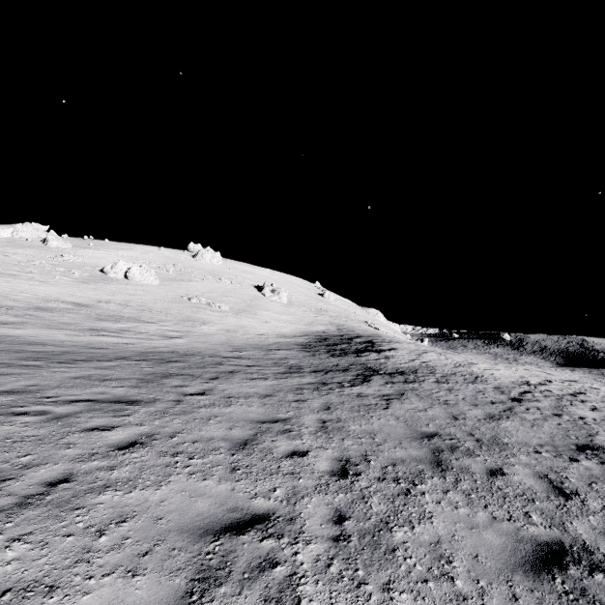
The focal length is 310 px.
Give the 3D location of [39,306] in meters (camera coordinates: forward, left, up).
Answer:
(25.53, 21.61, -0.40)

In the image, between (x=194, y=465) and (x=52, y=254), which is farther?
(x=52, y=254)

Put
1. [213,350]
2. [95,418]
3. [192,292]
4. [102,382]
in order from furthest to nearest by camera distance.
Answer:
[192,292] > [213,350] > [102,382] > [95,418]

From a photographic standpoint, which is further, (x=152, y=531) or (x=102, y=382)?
(x=102, y=382)

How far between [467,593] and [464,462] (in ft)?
12.4

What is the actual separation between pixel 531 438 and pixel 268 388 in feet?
27.4

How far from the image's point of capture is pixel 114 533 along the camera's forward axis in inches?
145

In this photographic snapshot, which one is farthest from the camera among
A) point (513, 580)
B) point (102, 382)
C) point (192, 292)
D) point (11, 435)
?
point (192, 292)

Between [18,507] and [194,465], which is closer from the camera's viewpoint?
[18,507]

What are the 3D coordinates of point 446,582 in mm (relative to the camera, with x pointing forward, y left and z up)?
(3511, -1654, -3206)

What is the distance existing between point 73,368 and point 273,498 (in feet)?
33.5

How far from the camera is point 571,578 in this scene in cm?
372

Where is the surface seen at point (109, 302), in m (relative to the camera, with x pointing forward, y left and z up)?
(32.60, 20.23, 0.00)

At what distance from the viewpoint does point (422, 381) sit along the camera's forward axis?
15.5 m

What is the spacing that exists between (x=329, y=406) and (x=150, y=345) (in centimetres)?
1392

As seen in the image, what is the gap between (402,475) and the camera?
5.90m

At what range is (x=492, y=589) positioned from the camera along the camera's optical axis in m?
3.47

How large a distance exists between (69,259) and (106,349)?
1621 inches

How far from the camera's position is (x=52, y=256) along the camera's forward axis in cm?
4631

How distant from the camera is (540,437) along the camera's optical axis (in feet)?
28.7

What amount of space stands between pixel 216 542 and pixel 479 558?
3.33 metres

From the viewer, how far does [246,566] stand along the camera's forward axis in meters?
3.44

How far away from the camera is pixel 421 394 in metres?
12.8
